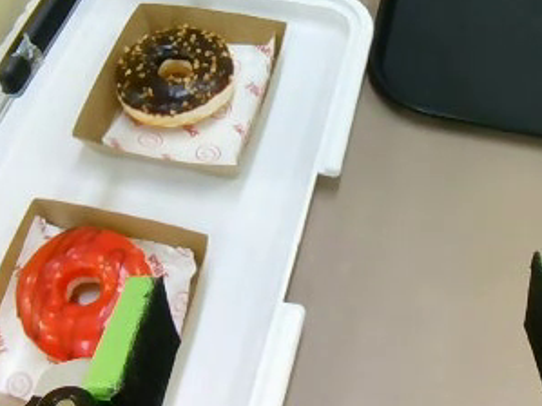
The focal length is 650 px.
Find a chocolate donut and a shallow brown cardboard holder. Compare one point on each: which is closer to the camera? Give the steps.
Chocolate donut: at (176, 75), depth: about 49.2 cm
Shallow brown cardboard holder: at (64, 214), depth: about 42.8 cm
Compare the depths: 42.8 < 49.2
Answer: shallow brown cardboard holder
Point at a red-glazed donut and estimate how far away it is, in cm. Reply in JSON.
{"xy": [84, 256], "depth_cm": 39.5}
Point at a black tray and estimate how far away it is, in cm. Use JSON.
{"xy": [519, 19], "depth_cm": 58.0}
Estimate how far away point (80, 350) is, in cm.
36.4
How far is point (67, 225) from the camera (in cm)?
43.2
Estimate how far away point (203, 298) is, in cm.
41.6
